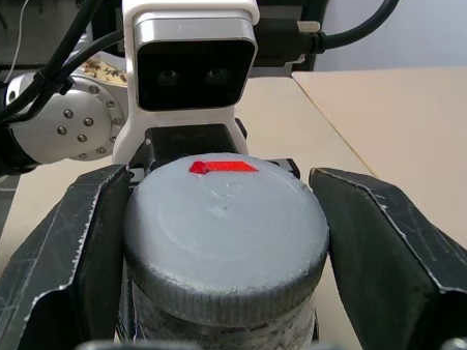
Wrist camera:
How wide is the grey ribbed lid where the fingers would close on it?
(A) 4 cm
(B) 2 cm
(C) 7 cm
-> (A) 4 cm
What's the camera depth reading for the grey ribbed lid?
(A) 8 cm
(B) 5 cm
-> (A) 8 cm
